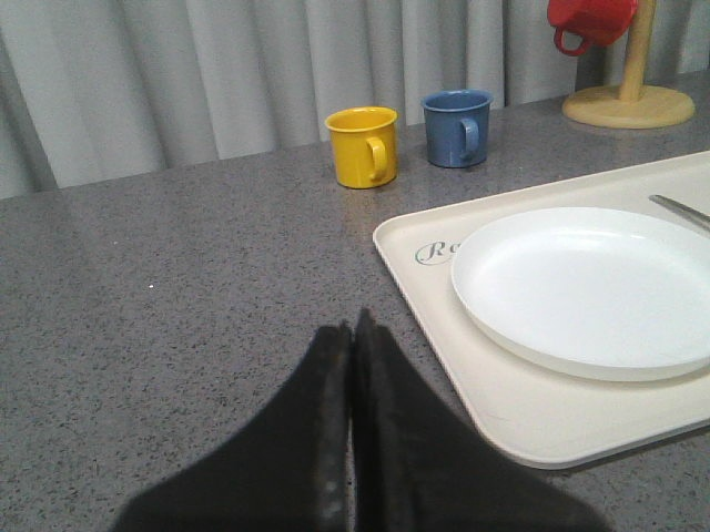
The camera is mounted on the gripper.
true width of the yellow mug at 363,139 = 7 cm
